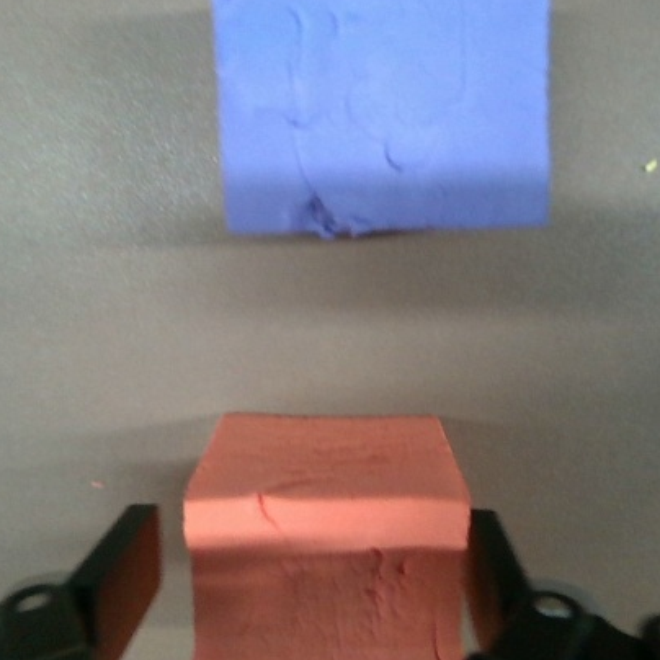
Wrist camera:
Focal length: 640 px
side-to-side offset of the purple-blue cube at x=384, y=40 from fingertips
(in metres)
right: 0.016 metres

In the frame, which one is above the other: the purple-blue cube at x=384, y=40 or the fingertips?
the purple-blue cube at x=384, y=40

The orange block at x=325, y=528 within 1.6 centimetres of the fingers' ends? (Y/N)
N

